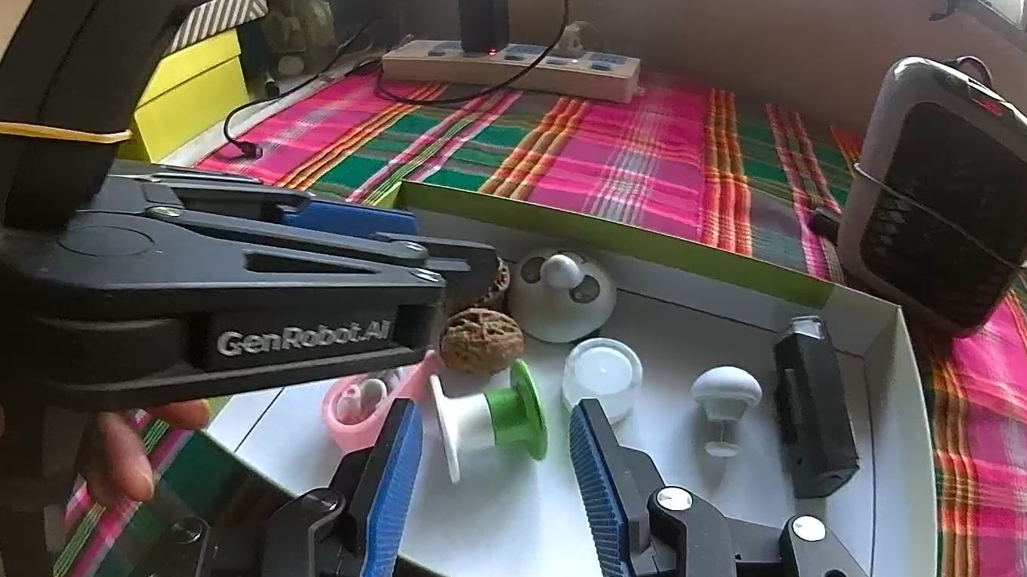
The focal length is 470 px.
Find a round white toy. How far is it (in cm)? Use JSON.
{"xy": [563, 295], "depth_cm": 17.7}
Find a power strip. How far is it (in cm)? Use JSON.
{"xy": [597, 74], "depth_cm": 36.0}
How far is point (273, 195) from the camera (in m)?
0.141
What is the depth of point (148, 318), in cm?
4.9
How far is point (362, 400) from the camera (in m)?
0.150
